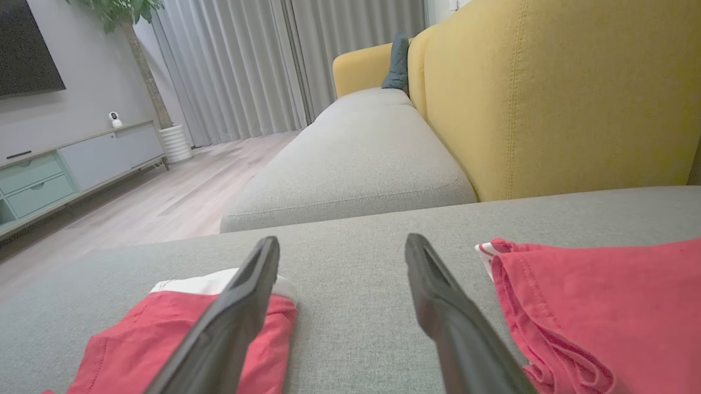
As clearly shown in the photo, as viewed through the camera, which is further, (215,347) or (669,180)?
(669,180)

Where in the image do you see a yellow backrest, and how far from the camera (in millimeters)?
(566, 81), 461 millimeters

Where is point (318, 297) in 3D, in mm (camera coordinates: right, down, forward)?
(-30, 94, 284)

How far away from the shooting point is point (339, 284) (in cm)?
29.7

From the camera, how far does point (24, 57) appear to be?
2091mm

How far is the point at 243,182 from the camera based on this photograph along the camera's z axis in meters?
2.147

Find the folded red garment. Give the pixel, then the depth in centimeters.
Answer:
(108, 360), 20.7 centimeters

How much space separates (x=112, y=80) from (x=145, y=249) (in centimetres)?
331.2

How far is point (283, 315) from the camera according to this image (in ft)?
0.779

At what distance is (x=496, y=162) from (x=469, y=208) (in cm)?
18.8

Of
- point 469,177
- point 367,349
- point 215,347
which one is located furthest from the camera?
point 469,177

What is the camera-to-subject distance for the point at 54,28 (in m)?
2.411

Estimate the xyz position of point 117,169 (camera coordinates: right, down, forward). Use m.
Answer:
(-1.880, -0.226, 2.447)

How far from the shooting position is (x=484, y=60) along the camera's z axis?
55.2 cm

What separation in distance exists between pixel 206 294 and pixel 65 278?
38.1cm

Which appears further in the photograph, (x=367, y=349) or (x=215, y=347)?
(x=367, y=349)

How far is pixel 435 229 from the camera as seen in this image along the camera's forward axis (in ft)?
1.221

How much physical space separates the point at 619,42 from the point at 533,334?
45.5cm

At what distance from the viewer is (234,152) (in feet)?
10.832

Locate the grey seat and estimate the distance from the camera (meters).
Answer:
(351,334), 0.237 meters
